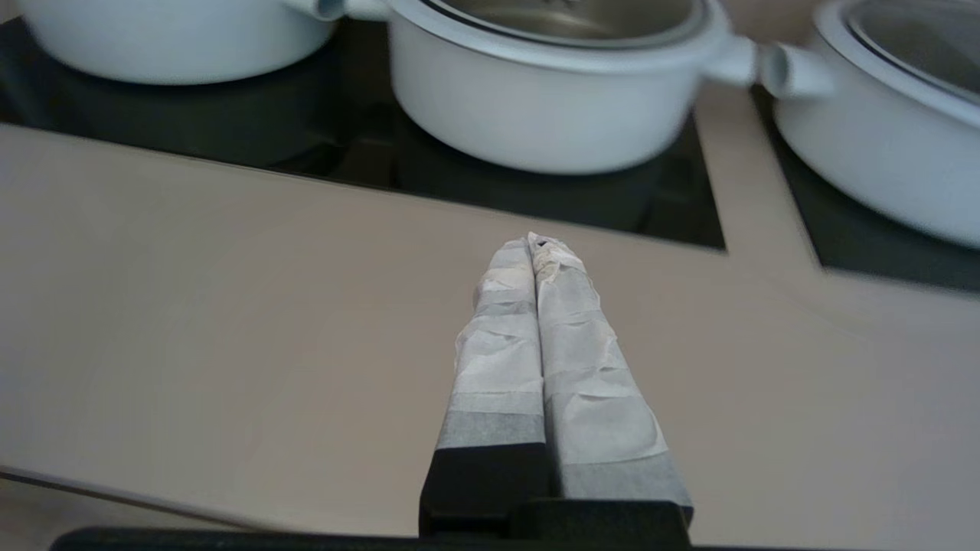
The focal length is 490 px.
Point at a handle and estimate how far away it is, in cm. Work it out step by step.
Position in the image: (794, 73)
Edges: (797, 47), (797, 97)
Apparent size = 97 - 47 = 50 px
Real size ~ 4.4 cm
Depth = focal length * real size / apparent size = 490 * 4.4 / 50 = 43.1 cm
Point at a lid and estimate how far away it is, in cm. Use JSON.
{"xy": [579, 24], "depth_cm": 55.6}
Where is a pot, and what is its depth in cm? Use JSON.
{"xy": [876, 90], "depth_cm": 40.9}
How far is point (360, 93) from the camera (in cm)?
51.2
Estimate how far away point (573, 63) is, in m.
0.370
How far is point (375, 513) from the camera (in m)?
0.256
